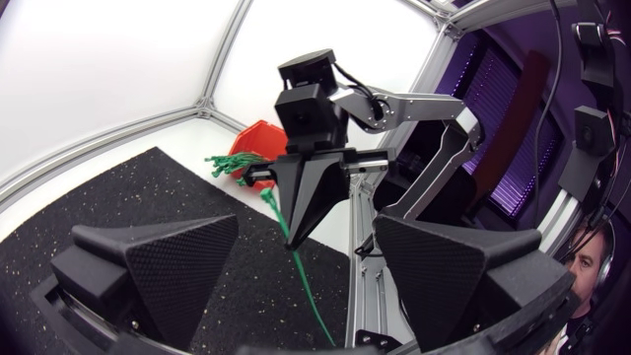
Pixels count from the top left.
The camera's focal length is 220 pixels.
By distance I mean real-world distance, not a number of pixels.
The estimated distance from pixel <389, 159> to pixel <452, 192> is 137.0 cm.
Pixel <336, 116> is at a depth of 23.9 cm.
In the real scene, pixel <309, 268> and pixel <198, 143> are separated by 50.8 cm, point to point.
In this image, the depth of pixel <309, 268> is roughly 42.7 cm.
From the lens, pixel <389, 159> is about 19.0 cm away.
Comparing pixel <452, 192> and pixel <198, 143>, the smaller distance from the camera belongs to pixel <198, 143>.
